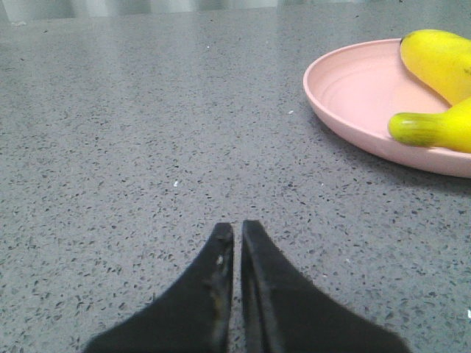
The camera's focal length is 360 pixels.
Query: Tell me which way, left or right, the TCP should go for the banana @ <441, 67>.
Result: right
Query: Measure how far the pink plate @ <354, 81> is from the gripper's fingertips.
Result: 244 mm
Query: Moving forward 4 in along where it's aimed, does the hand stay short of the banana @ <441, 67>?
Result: yes
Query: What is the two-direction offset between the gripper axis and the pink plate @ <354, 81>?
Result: right 105 mm, up 26 mm
